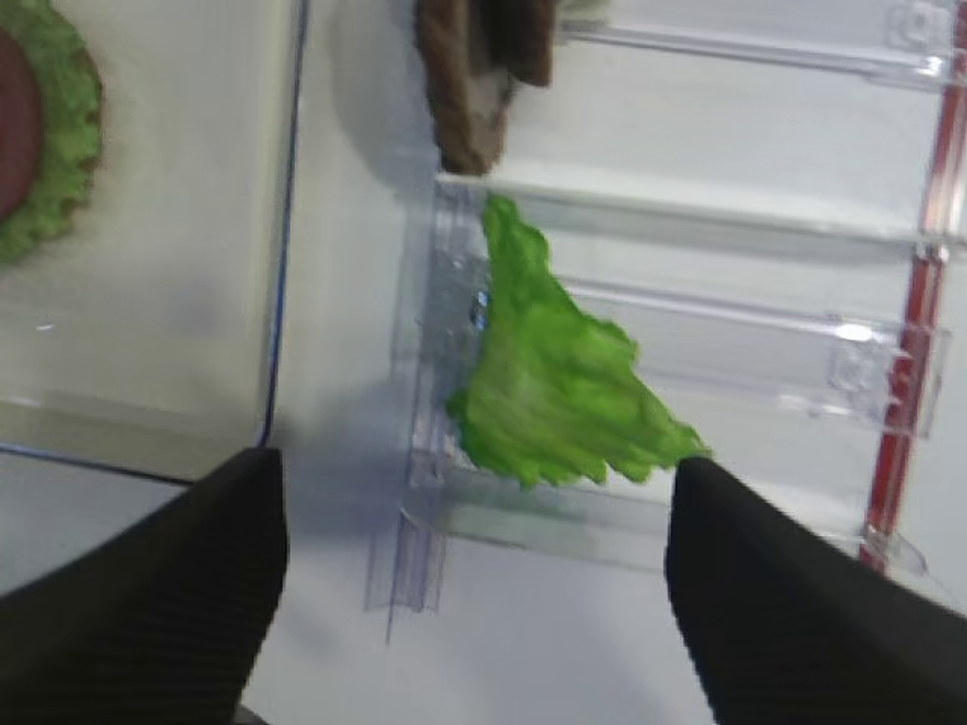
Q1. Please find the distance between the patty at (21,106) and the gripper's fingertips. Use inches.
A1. 8.9

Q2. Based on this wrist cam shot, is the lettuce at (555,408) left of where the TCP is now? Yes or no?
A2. No

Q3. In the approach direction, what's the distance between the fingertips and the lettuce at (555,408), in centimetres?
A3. 8.5

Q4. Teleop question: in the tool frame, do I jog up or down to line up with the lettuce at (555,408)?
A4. down

